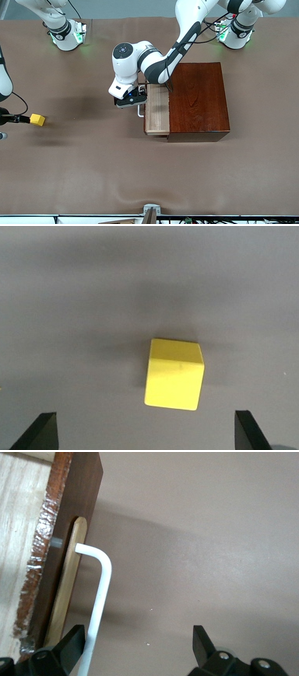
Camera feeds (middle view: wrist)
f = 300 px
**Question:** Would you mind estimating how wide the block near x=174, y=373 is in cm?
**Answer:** 4.9

